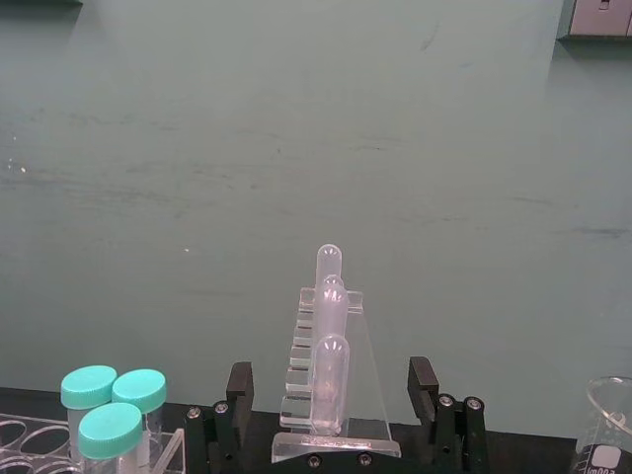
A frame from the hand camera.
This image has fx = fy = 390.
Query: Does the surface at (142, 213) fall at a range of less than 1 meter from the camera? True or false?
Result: true
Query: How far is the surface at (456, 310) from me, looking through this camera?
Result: 75.3 centimeters
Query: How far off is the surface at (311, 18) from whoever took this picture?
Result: 63.6 centimeters
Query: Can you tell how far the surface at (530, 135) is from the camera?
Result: 66.1 centimeters
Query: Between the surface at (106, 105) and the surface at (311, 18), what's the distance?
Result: 39.2 centimeters
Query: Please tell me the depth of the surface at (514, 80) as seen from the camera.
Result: 64.3 centimeters
